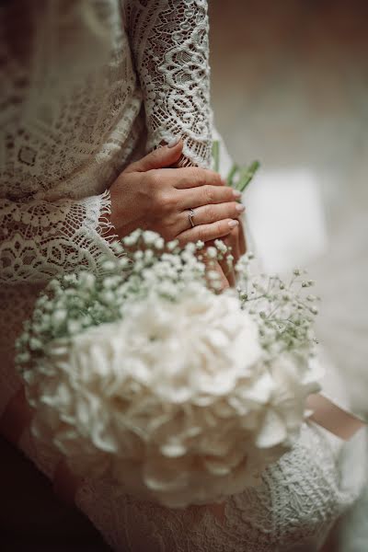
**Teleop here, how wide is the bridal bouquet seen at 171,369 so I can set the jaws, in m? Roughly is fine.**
About 0.25m.

